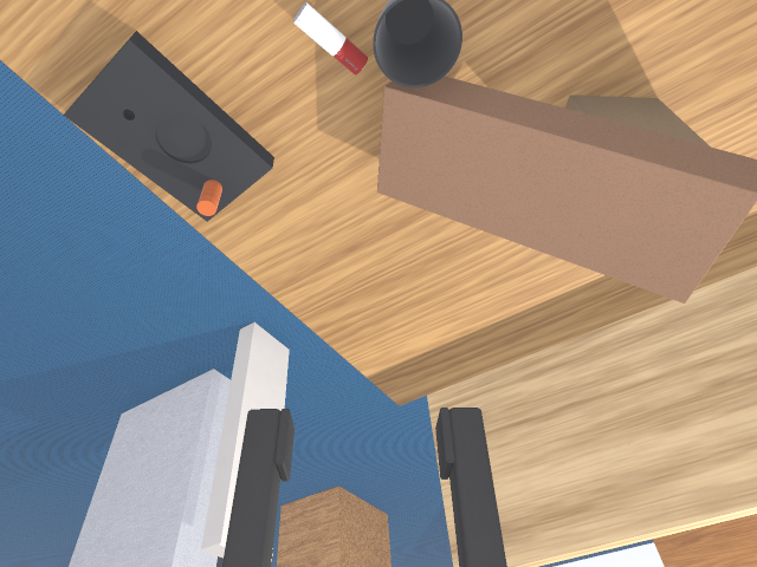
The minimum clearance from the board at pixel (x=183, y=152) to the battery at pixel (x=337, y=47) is 8 cm.
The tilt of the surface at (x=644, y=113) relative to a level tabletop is 90°.
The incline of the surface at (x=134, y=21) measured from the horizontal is 0°.
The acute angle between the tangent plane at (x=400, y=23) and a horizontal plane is 0°.
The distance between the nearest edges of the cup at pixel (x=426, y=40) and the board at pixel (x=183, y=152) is 12 cm.
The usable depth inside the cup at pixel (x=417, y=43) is 4 cm.
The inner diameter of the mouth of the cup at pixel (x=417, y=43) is 5 cm.
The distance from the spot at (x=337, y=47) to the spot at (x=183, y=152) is 13 cm.
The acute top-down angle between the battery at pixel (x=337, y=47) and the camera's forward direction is 44°.
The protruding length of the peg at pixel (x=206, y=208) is 3 cm.
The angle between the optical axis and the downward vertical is 44°.
